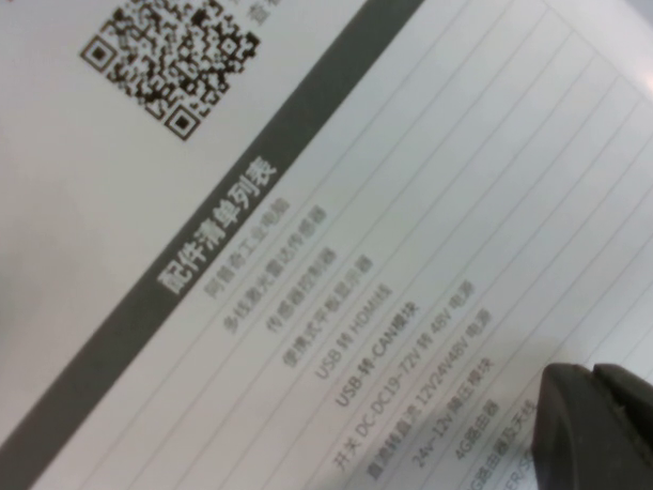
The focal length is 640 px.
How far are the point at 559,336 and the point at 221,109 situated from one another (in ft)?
0.25

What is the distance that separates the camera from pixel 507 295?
4.75 inches

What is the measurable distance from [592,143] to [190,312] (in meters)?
0.08

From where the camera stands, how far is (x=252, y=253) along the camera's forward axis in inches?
4.45

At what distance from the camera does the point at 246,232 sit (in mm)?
113

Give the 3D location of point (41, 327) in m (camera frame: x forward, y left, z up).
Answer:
(0.107, 0.047, -0.014)

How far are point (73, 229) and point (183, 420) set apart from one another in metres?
0.04

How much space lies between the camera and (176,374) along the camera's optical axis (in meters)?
0.11

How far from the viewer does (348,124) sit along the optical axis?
11.7cm

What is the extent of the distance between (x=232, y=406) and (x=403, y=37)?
73 millimetres

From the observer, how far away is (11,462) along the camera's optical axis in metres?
0.10

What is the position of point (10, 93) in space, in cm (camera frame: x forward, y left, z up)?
(10.8, 5.2, 2.5)

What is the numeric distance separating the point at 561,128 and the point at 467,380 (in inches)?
2.01

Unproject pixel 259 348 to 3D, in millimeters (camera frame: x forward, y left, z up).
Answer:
(112, 12, -18)

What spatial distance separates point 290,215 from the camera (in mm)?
114

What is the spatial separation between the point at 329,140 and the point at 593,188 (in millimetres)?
52

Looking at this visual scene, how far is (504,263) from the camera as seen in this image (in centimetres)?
12.1

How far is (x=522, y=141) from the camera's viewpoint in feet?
0.40
